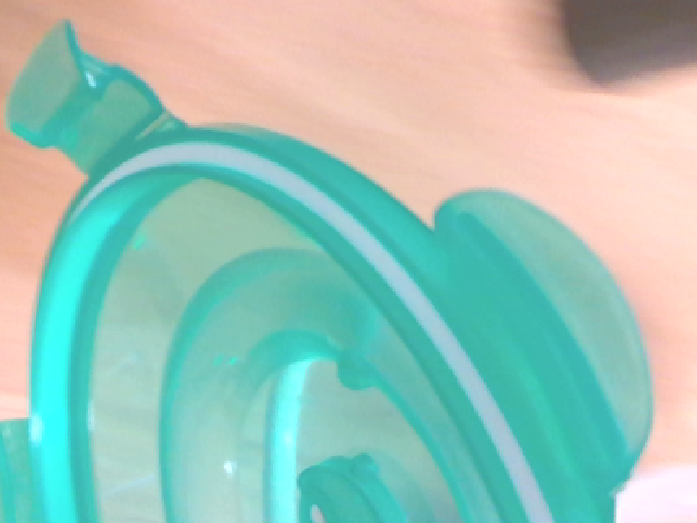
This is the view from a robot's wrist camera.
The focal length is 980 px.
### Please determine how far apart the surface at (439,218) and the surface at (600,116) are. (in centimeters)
8.8 centimeters

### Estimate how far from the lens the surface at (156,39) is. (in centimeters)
35.7 centimeters

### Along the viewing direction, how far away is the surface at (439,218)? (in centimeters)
40.0 centimeters

